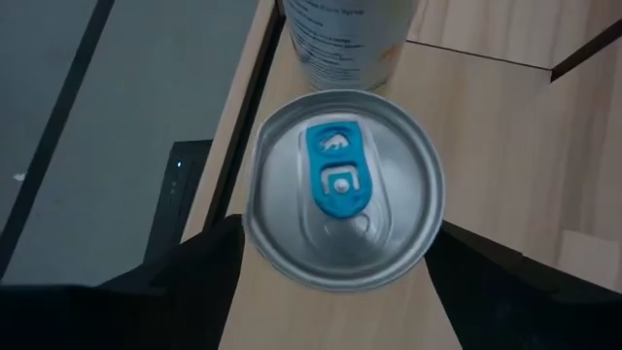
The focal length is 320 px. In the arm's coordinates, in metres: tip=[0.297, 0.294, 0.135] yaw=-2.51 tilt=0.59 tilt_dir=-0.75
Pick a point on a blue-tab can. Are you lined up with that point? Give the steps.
Blue-tab can: pixel (342, 187)
Where the gripper would land: (342, 232)
Offset right in the image ≈ 0.002 m
Offset up in the image ≈ 0.010 m
Image right, in the arm's axes = (cos(yaw), sin(yaw)) = (cos(-2.51), sin(-2.51)) = (-0.807, -0.590)
Image up, in the arm's axes = (-sin(yaw), cos(yaw)) = (0.590, -0.807)
Move = offset right × image right + offset up × image up = 0.002 × (-0.807, -0.590) + 0.010 × (0.590, -0.807) = (0.004, -0.009) m
New position = tip + move = (0.297, 0.294) + (0.004, -0.009) = (0.301, 0.285) m
Distance to move = √(0.004² + (-0.009)²) = 0.010 m
Lined up (within 0.02 m)? 0.010 < 0.02, so yes
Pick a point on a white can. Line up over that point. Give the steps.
White can: pixel (346, 39)
Where the gripper would land: (342, 232)
Offset right in the image ≈ 0.004 m
Offset up in the image ≈ 0.070 m
Image right, in the arm's axes = (cos(yaw), sin(yaw)) = (cos(-2.51), sin(-2.51)) = (-0.807, -0.590)
Image up, in the arm's axes = (-sin(yaw), cos(yaw)) = (0.590, -0.807)
Move = offset right × image right + offset up × image up = 0.004 × (-0.807, -0.590) + 0.070 × (0.590, -0.807) = (0.038, -0.059) m
New position = tip + move = (0.297, 0.294) + (0.038, -0.059) = (0.335, 0.235) m
Distance to move = √(0.038² + (-0.059)²) = 0.070 m
Lined up to begin with (within 0.02 m)? 0.070 ≥ 0.02, so no
